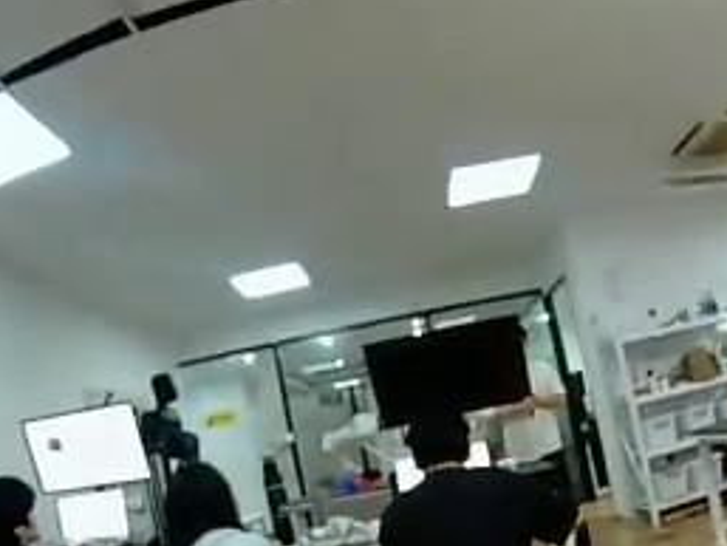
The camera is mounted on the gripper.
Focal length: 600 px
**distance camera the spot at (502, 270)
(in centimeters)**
Approx. 545.1 centimeters

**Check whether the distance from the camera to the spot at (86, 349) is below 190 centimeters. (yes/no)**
No

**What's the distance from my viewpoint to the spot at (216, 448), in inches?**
Approx. 210.8 inches

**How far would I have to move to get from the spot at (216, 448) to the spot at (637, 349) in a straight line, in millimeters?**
Approx. 3859 millimeters

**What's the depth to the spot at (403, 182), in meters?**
Approx. 3.705 meters

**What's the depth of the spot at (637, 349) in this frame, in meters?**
Approx. 4.287 meters

